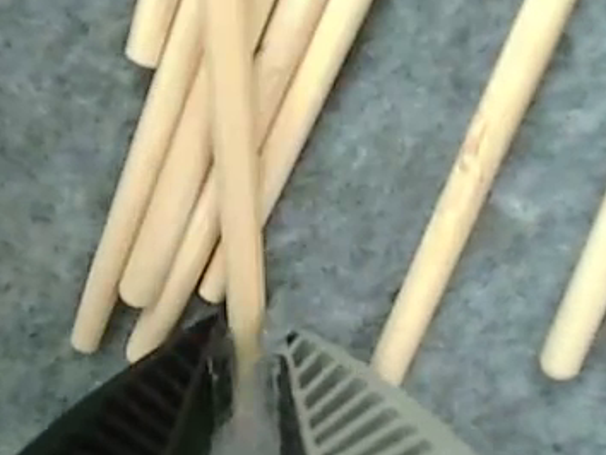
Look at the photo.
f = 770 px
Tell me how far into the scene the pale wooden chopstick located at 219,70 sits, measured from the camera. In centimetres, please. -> 9.9cm
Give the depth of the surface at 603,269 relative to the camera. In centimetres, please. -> 11.1cm
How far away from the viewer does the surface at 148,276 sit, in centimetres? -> 11.3cm
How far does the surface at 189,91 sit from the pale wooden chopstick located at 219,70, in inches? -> 0.2in
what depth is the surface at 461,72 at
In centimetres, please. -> 10.3cm
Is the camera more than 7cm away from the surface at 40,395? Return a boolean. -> true
